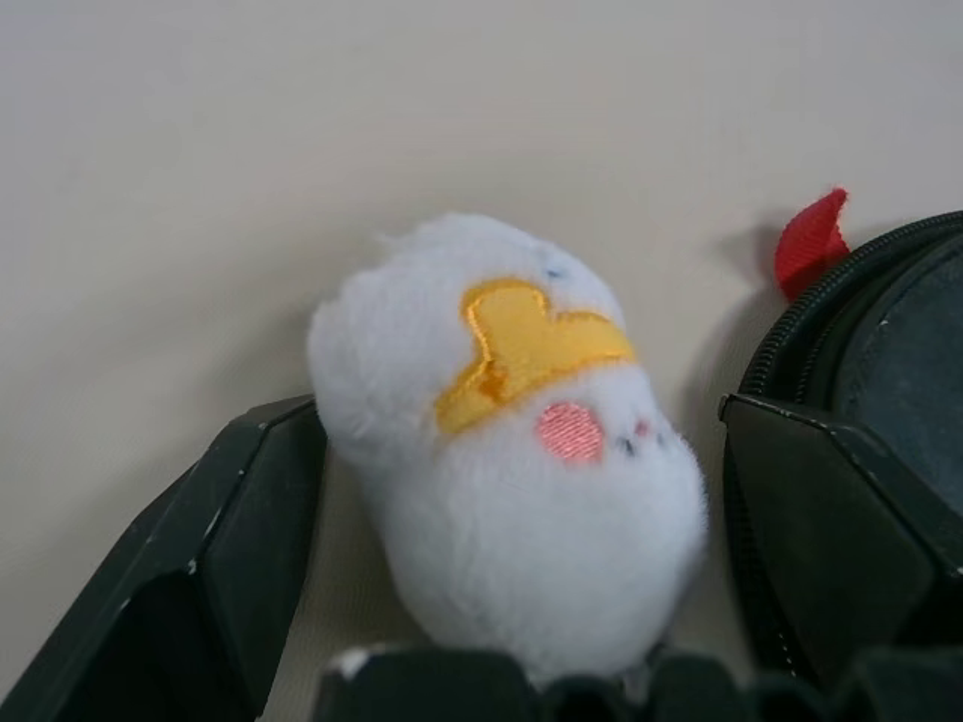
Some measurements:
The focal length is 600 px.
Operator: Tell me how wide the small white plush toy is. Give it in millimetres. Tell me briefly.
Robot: About 44 mm, judging by the image.
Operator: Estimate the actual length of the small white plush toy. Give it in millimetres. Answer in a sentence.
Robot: I make the small white plush toy about 68 mm.
